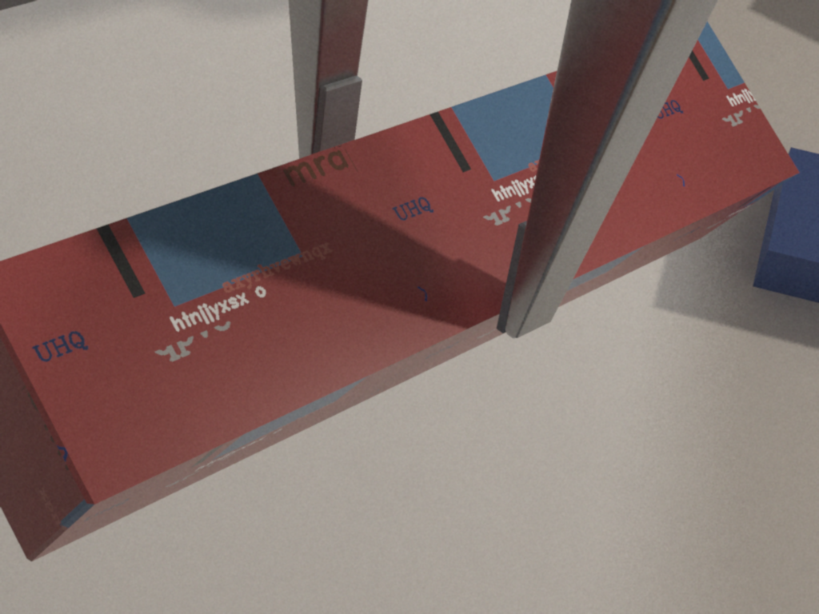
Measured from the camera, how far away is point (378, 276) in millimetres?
286

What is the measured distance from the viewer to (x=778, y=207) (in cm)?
56.4

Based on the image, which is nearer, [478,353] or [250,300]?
[250,300]

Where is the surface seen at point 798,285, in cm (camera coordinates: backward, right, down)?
(-57.3, 15.1, -0.9)

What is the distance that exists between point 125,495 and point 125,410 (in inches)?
0.57

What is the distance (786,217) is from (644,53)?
0.336 m

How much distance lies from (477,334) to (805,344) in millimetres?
294

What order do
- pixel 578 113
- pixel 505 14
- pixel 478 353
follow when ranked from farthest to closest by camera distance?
pixel 505 14
pixel 478 353
pixel 578 113

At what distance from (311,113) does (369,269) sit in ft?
0.167

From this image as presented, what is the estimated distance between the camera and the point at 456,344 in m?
0.310

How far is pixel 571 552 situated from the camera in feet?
1.766

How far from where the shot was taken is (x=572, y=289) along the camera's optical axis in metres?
0.329

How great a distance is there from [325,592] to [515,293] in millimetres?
271

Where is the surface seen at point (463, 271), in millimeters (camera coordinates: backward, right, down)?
(-296, 11, -7)

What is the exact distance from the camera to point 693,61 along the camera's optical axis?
35.5 cm

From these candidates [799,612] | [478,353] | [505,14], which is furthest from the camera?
[505,14]

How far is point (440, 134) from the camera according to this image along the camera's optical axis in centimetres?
30.7

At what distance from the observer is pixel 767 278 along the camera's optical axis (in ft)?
1.887

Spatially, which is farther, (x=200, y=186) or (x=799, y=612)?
(x=200, y=186)

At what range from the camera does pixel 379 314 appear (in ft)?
0.926

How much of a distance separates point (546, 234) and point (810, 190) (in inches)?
12.56

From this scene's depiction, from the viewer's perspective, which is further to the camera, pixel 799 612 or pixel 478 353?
pixel 478 353

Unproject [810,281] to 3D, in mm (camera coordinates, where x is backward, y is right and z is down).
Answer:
(-567, 154, -10)
